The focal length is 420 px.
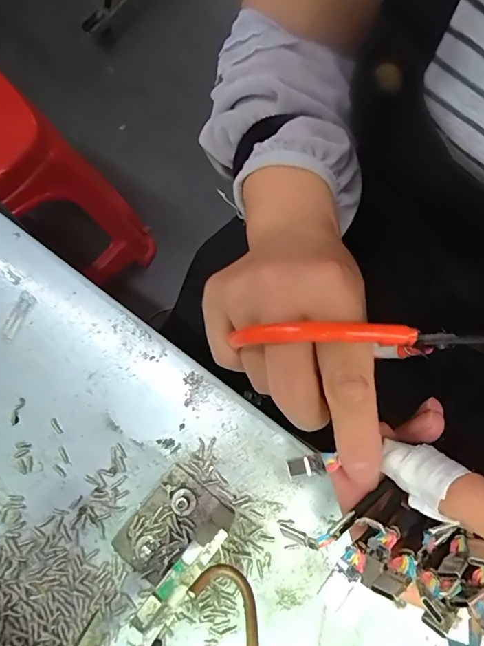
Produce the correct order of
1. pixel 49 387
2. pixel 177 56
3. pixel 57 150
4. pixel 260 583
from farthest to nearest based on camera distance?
pixel 177 56, pixel 57 150, pixel 49 387, pixel 260 583

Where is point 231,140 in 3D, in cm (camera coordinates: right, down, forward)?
(-0.7, -11.9, 27.3)

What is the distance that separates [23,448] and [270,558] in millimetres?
140

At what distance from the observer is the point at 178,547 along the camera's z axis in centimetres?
20.4

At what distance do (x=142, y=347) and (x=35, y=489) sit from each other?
91 millimetres

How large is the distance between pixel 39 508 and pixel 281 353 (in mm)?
157

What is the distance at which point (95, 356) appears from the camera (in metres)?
0.233

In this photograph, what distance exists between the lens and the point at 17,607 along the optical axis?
0.205m

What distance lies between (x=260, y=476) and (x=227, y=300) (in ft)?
0.316

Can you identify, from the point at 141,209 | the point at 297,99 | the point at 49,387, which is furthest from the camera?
the point at 141,209

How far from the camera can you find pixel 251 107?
0.263 meters

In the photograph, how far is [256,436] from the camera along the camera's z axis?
217 millimetres

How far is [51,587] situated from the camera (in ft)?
0.677

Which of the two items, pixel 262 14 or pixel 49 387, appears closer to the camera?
pixel 49 387

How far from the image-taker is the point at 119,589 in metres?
0.204

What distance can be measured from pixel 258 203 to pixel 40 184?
0.569m

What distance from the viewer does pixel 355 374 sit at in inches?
5.88

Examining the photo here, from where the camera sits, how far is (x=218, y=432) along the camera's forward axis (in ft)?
0.717

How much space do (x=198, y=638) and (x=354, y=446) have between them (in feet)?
0.424

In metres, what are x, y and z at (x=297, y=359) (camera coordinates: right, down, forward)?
(0.021, 0.014, 0.156)

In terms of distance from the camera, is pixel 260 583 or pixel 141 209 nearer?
pixel 260 583

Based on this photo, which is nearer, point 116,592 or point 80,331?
point 116,592

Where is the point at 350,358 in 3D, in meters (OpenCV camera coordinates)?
(0.040, 0.013, 0.150)
